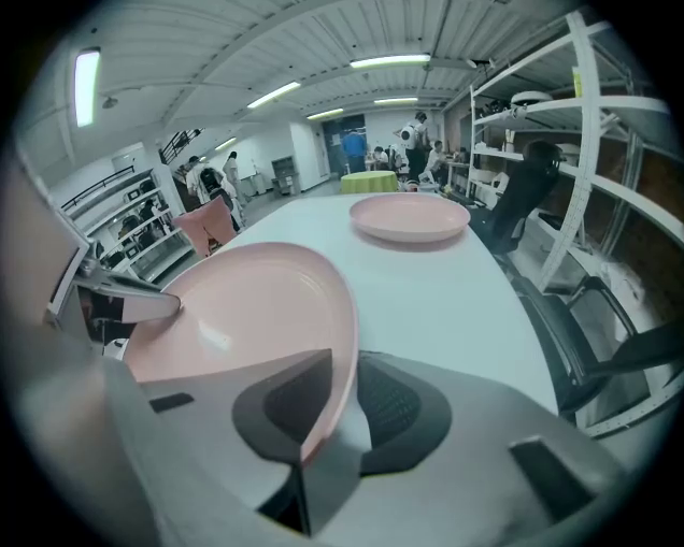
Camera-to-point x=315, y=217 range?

44.5 centimeters

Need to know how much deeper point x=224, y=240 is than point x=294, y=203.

116.4 centimeters

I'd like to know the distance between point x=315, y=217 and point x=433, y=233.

32.2 centimeters

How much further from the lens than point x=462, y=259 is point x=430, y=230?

7.7 centimeters

